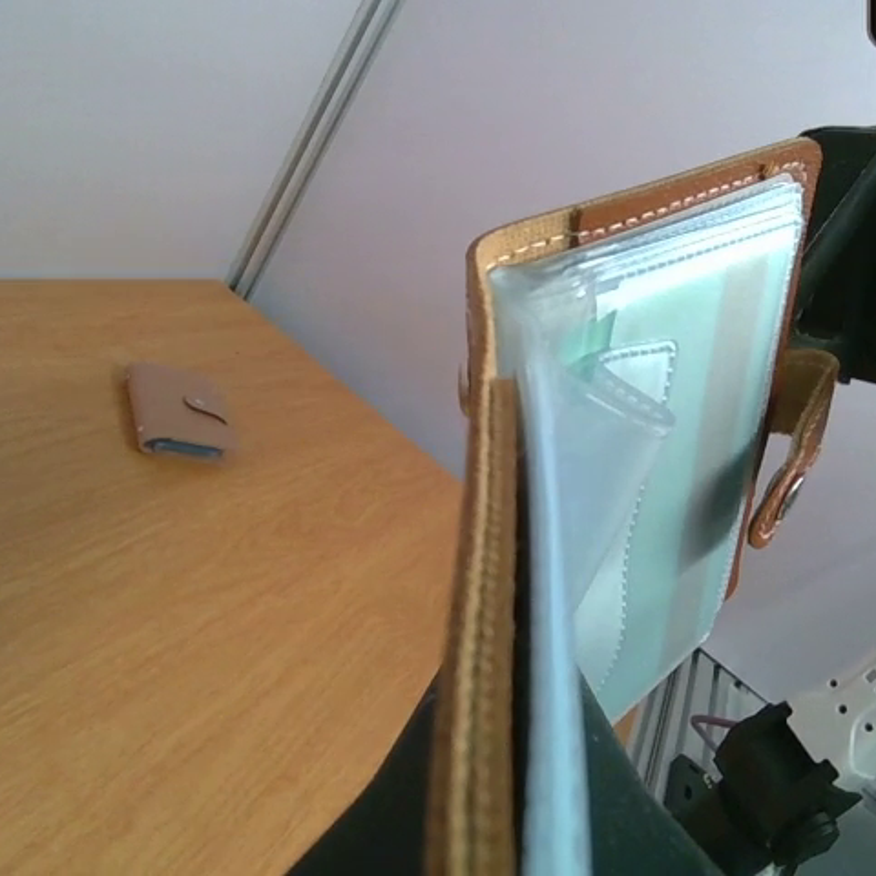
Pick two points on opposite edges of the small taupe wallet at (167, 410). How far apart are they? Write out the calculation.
True span ≈ 7.9 cm
Opposite edges: (131, 405), (229, 419)
Span in the image = √((229 - 131)² + (419 - 405)²) = 99 px
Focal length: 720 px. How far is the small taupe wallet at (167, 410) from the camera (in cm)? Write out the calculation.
Depth = focal length · true span / span in the image = 720 · 7.9 / 99 = 57.5 cm
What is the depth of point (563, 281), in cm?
8.5
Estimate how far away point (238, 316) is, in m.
0.853
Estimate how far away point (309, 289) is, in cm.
91.0
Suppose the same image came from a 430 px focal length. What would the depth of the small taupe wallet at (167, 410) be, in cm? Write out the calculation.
Depth = focal length · true span / span in the image = 430 · 7.9 / 99 = 34.3 cm
